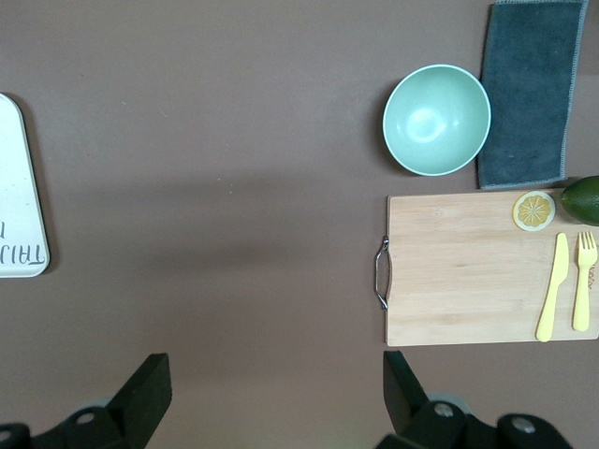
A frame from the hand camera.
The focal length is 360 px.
Question: Is the spot at pixel x=462, y=111 in excess of 0.68 meters from the lens? Yes or no?
Answer: No.

Question: Would you say the spot at pixel x=427, y=306 sits under 0.3 meters away from the camera? Yes or no?
Answer: No.

Question: What is the distance between the spot at pixel x=462, y=111 and the spot at pixel x=162, y=40, measured point to point? [metres] No need to be exact.
Answer: 0.40 meters.

Question: I need to know if the spot at pixel x=372, y=225 is closer than 0.2 meters to the camera. Yes or no?
Answer: No.

